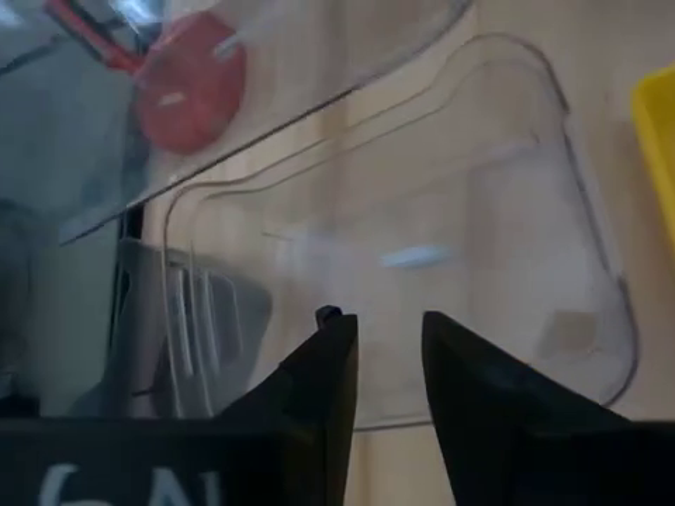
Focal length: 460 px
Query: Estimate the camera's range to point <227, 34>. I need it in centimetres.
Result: 48.1 cm.
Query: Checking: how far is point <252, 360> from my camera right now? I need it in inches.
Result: 16.8 in.
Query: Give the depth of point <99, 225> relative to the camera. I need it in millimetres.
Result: 576 mm.
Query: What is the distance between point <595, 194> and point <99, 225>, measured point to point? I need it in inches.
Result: 21.5 in.
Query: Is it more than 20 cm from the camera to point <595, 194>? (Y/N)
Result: Y.
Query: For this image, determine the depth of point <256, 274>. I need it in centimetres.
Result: 43.7 cm.
